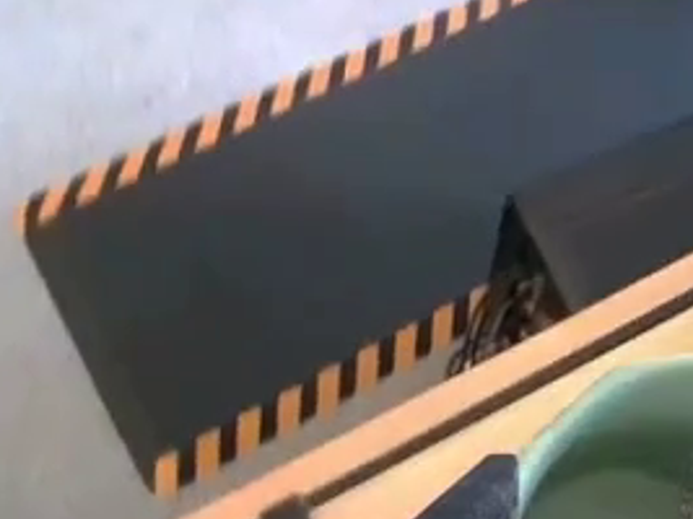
Relative to the camera, pixel (657, 66) sits at a depth of 1.33 meters.
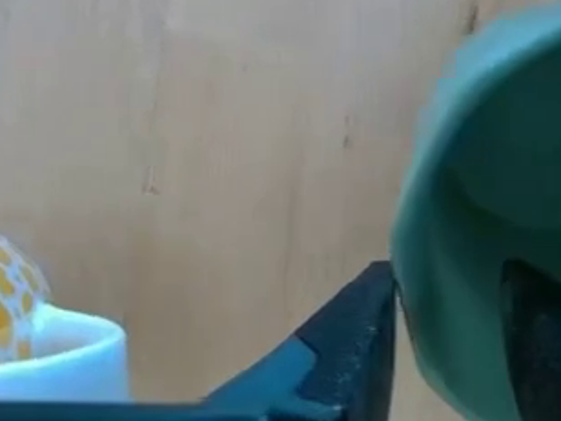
Relative to the camera, pixel (37, 152) sits at a depth of 0.19 meters.
